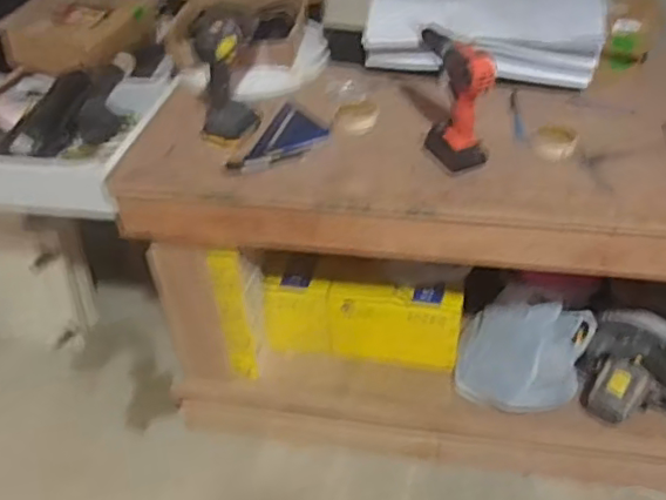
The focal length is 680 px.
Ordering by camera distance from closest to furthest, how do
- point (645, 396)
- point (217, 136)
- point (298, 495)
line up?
point (217, 136) < point (645, 396) < point (298, 495)

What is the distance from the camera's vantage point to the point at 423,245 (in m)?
1.260

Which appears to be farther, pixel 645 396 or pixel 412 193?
pixel 645 396

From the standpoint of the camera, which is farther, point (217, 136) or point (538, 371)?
point (538, 371)

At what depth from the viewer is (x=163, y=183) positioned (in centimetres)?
124.2

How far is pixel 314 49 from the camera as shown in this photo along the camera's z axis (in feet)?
5.275

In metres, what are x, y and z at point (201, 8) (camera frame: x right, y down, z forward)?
(-0.306, -0.562, 1.606)

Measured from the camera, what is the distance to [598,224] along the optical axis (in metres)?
1.165

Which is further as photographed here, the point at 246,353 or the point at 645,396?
the point at 246,353

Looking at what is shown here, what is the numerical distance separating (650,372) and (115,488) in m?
1.346

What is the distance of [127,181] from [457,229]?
62.3 cm

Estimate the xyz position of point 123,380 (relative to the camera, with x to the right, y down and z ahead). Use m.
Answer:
(-0.625, 0.392, 2.077)

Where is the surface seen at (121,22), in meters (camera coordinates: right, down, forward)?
(-0.486, -0.522, 1.596)

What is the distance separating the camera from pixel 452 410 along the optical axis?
1.675m

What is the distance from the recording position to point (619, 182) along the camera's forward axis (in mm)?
1181

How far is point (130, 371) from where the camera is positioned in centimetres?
211.3

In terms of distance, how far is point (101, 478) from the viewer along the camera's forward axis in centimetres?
180.3

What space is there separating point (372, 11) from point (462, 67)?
440mm

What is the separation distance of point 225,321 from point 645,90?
1099mm

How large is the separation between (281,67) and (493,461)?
3.586 ft

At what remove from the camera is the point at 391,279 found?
1.647m

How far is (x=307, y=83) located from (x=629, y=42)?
0.705 meters

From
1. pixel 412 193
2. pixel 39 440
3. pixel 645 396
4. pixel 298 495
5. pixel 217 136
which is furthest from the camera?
pixel 39 440
